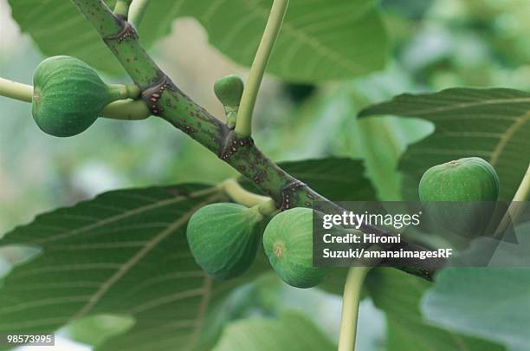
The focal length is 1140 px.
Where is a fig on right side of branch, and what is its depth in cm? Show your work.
Pixel: (460, 196)
Edge pixels: (436, 230), (484, 160)
Size in pixels = sqrt((484 - 436)^2 + (230 - 160)^2) = 85 px
Physical size ≈ 4.0 cm
Depth = focal length * physical size / size in pixels = 1140 * 4.0 / 85 = 53.6 cm
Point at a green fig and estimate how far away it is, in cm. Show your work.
Pixel: (69, 95)
Edge pixels: (33, 100), (126, 88)
Size in pixels = sqrt((126 - 33)^2 + (100 - 88)^2) = 94 px
Physical size ≈ 4.5 cm
Depth = focal length * physical size / size in pixels = 1140 * 4.5 / 94 = 54.6 cm
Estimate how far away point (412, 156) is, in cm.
71.1
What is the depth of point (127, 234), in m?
0.711
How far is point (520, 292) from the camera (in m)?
0.472
